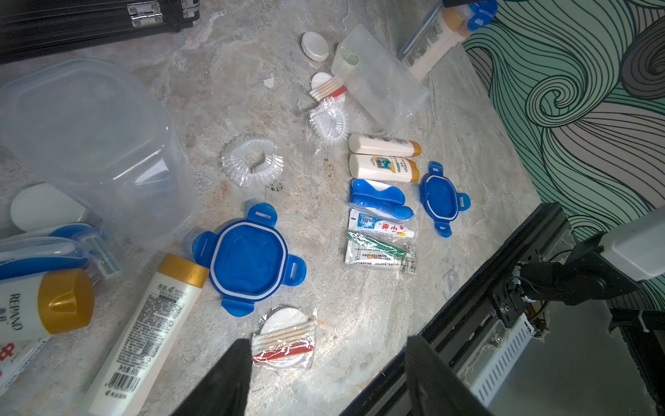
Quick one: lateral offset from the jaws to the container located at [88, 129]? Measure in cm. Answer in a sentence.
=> The arm's lateral step to align the jaws with the container located at [88, 129] is 12.1 centimetres left.
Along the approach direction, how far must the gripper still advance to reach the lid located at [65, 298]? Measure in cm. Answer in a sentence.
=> Counting only the direction the gripper points, the lid located at [65, 298] is ahead of the jaw tips by 5.7 centimetres.
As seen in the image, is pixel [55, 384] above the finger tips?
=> No.
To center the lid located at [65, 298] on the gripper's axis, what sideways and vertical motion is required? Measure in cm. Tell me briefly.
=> Go 18.3 centimetres left and 3.5 centimetres down.
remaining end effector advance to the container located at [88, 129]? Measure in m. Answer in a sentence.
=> The fingertips would draw even with the container located at [88, 129] after a forward move of 0.061 metres.
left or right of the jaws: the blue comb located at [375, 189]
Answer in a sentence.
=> The blue comb located at [375, 189] is positioned to the gripper's right.
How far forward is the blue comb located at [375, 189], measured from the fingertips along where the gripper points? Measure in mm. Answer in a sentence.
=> The forward distance from the fingertips along the gripper's pointing direction to the blue comb located at [375, 189] is 270 millimetres.
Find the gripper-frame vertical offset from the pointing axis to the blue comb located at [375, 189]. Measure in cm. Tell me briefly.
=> You'd move 4.5 centimetres down.
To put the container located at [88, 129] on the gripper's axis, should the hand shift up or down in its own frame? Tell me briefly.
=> It's up in the gripper's frame.
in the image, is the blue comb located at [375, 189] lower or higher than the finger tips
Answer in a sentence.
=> The blue comb located at [375, 189] is higher in the image.
